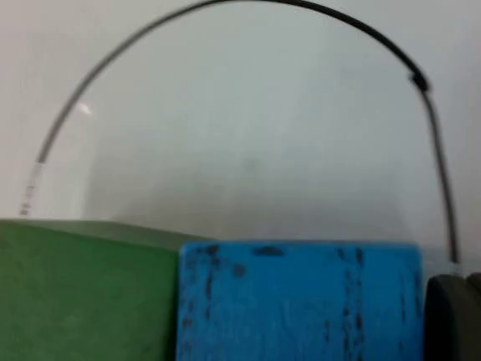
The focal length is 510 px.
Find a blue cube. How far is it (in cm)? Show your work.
Location: (297, 302)
Opposite edges: (179, 301), (422, 301)
Span in pixels = 422 - 179 = 243 px
Physical span ~ 5.0 cm
Depth = focal length * physical span / span in pixels = 510 * 5.0 / 243 = 10.5 cm
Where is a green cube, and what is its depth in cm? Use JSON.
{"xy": [84, 295], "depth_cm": 11.7}
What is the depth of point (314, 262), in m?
0.106
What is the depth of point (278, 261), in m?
0.107
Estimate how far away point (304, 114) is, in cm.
16.5
